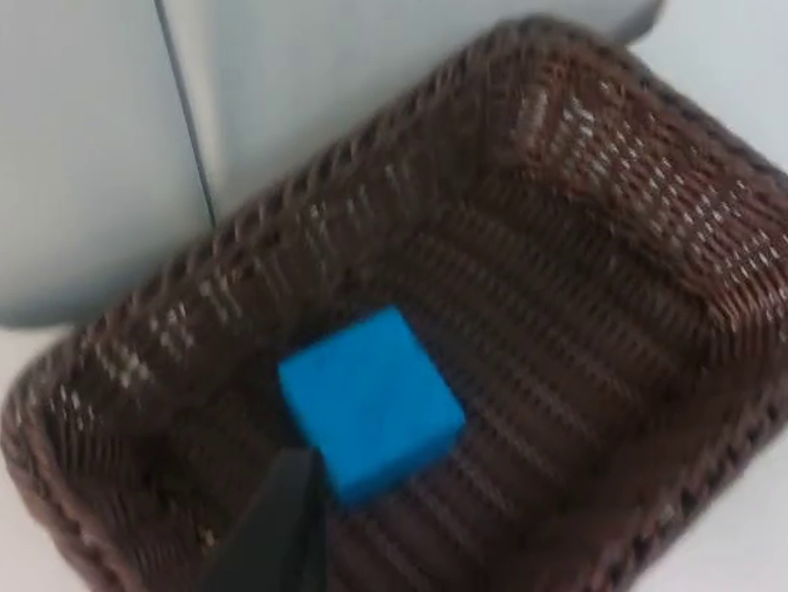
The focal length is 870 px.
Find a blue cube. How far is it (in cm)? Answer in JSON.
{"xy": [367, 396], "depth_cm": 30.4}
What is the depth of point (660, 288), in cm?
38.2
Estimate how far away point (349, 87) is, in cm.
39.7
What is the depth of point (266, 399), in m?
0.358
